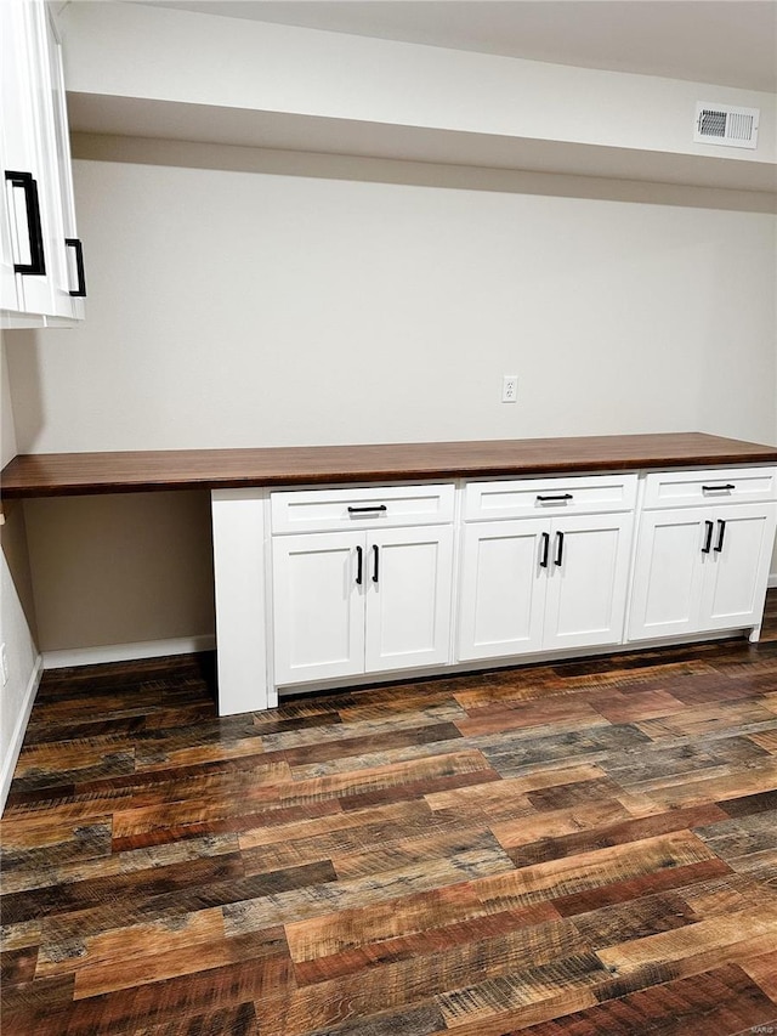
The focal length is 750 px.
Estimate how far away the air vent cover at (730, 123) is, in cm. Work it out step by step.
Endpoints: (695, 123), (758, 128)
Physical size ≈ 24.8 cm
Apparent size = √((758 - 695)² + (128 - 123)²) = 63 px
Distance from the camera = focal length × physical size / apparent size = 750 × 24.8 / 63 = 295.2 cm
